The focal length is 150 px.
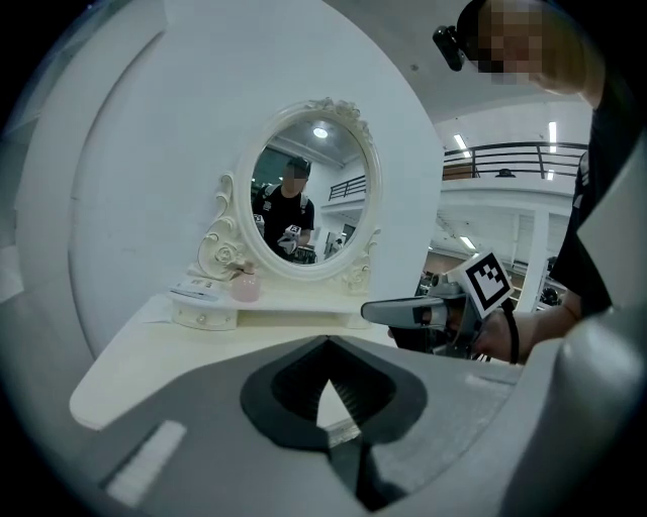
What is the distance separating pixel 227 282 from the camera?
1.405ft

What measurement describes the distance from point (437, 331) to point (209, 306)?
0.46 m

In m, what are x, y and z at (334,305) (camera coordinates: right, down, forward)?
(0.036, 0.177, 0.548)

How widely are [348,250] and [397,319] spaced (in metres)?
0.46

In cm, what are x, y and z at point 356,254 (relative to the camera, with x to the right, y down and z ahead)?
(13.7, -1.2, 64.3)

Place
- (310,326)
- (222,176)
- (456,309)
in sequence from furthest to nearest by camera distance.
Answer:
1. (310,326)
2. (222,176)
3. (456,309)

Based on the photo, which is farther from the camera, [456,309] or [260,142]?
[260,142]

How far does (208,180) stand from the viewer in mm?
379

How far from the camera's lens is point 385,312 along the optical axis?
0.19 meters

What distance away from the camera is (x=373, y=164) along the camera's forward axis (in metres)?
0.58

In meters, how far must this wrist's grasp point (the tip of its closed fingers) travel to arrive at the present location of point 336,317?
0.54

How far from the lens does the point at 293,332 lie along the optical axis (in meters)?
0.46

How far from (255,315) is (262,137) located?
0.58m

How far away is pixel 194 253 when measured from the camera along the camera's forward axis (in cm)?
39.3

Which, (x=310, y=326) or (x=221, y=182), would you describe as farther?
(x=310, y=326)

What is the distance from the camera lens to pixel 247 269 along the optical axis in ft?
1.27

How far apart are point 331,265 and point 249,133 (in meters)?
0.56

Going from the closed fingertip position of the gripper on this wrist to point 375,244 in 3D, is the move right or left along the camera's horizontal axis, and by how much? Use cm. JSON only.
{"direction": "right", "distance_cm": 23.1}

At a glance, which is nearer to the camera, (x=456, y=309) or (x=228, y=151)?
(x=456, y=309)

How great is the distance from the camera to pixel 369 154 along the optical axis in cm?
56.6

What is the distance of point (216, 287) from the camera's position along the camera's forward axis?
0.38 metres

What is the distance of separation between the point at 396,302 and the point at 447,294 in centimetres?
7.1

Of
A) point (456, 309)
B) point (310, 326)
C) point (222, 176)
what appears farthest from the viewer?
point (310, 326)

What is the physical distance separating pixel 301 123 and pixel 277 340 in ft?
2.38

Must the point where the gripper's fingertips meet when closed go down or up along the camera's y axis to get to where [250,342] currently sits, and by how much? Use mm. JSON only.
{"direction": "down", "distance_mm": 174}

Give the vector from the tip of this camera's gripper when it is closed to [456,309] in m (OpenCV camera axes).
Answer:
(0.159, 0.012, 0.041)

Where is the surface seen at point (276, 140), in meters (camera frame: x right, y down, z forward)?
(-0.165, -0.404, 0.436)
